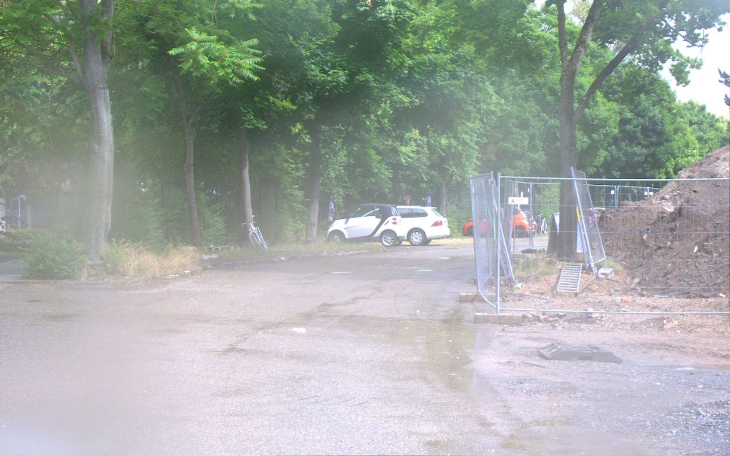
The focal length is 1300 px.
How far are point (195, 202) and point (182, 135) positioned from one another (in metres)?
5.14

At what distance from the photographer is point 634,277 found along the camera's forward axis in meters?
24.6

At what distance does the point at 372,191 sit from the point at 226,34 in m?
28.6

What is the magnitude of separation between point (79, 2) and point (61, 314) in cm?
816

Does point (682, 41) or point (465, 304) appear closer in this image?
point (465, 304)

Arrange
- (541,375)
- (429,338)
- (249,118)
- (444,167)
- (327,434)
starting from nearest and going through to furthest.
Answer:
(327,434), (541,375), (429,338), (249,118), (444,167)

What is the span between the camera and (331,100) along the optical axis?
36.6 m

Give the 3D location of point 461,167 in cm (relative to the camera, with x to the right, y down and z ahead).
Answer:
(451, -255, 5944)

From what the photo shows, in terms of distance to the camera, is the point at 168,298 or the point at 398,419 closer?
the point at 398,419

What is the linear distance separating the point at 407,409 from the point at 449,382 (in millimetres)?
1897

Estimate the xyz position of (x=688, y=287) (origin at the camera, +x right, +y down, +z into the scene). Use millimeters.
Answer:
(5814, 1131, 23240)

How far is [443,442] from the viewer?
927 cm

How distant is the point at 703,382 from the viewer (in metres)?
12.8

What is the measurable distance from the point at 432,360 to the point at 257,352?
6.54ft

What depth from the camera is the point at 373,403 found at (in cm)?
1122

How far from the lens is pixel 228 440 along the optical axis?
9.10 metres

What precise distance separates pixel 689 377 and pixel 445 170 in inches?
1922

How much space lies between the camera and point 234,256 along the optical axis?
3116 cm

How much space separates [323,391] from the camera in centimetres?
1160

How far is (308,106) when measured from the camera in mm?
37629

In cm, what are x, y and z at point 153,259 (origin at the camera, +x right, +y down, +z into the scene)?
(-414, 71, 2575)

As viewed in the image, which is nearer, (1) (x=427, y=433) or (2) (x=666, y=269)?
(1) (x=427, y=433)

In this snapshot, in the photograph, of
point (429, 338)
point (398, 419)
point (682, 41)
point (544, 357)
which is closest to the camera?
point (398, 419)
